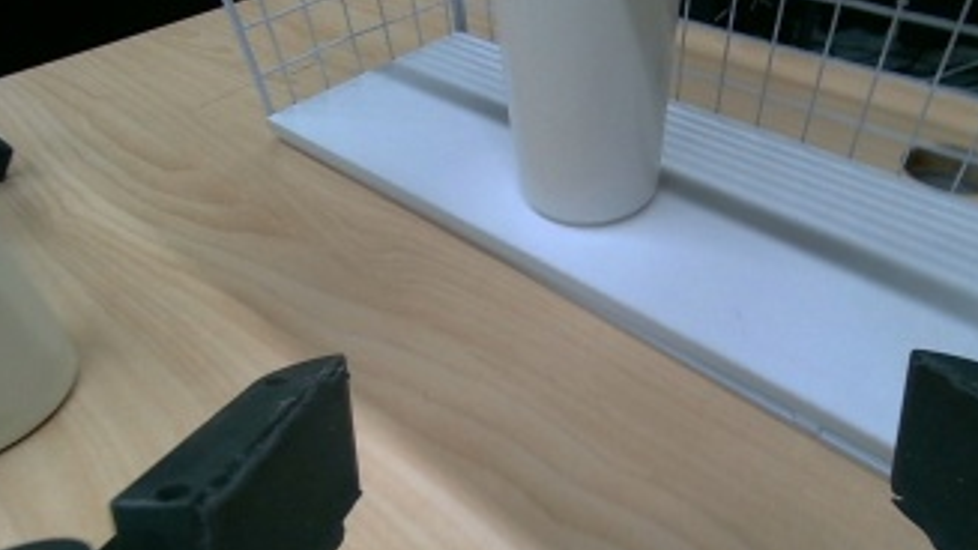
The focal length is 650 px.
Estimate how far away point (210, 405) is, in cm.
24.7
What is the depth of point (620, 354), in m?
0.26
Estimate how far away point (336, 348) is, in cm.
26.5
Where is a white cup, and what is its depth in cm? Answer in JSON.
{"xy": [587, 25], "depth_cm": 22.4}
